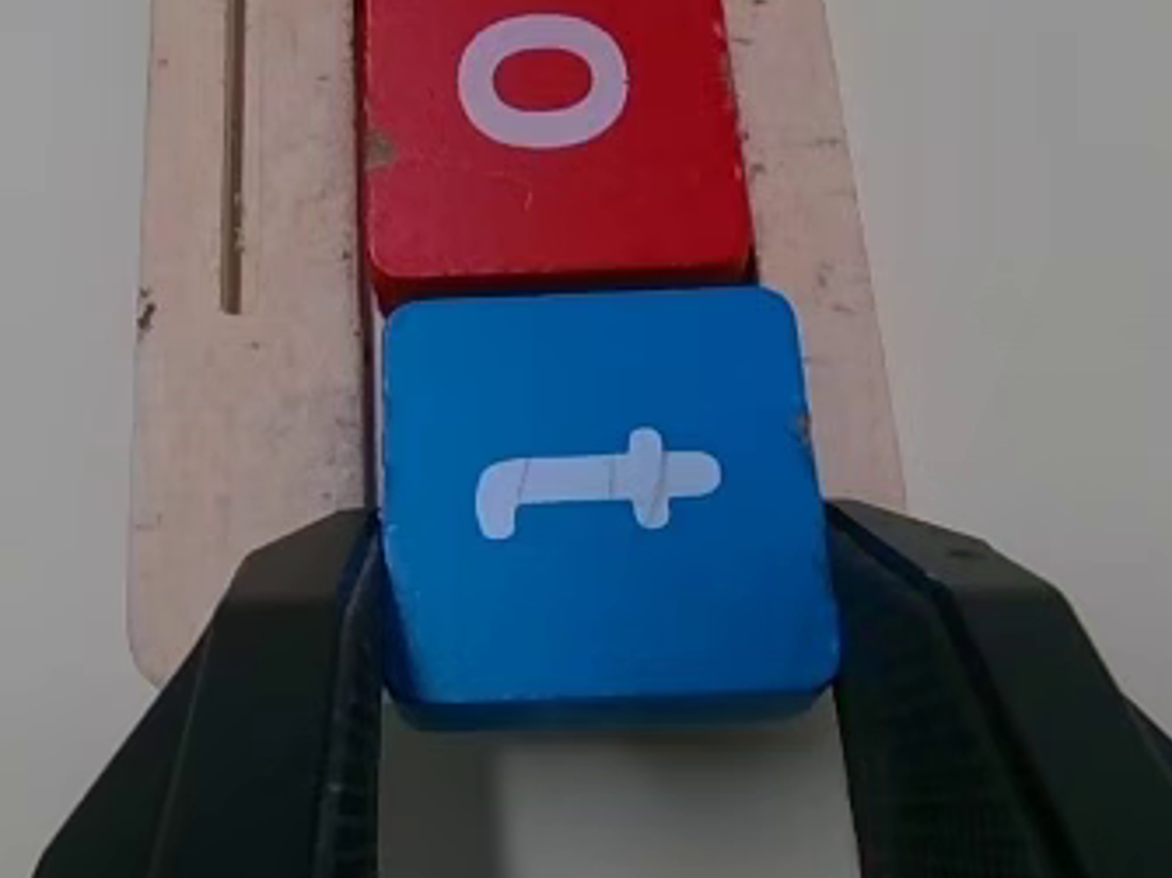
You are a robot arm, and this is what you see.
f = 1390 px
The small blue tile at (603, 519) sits 94 mm from the camera.
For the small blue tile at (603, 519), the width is 30 mm.
